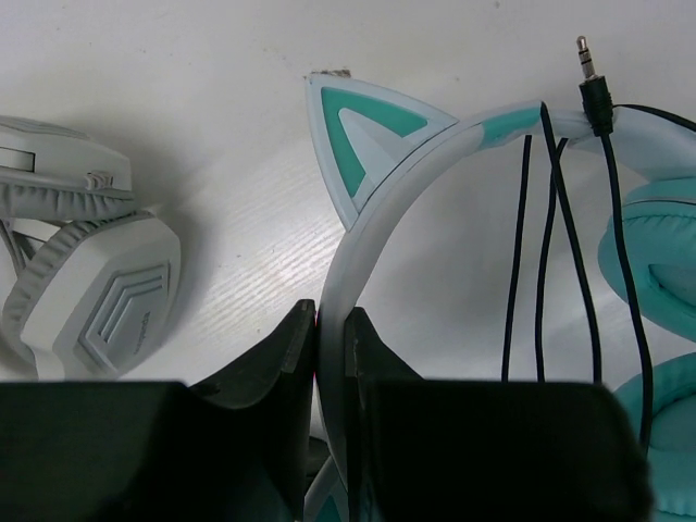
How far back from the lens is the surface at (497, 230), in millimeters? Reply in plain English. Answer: That's 282 mm.
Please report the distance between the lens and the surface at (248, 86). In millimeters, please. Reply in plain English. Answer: 287 mm, roughly.
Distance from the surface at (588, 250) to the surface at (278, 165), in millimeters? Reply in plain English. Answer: Best guess: 214 mm.
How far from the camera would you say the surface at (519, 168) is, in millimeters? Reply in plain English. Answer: 276 mm from the camera.
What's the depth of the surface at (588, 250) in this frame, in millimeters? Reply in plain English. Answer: Maybe 278 mm.
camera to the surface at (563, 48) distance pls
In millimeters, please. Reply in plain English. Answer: I'd say 265 mm.
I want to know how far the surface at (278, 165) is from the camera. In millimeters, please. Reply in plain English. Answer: About 292 mm from the camera.
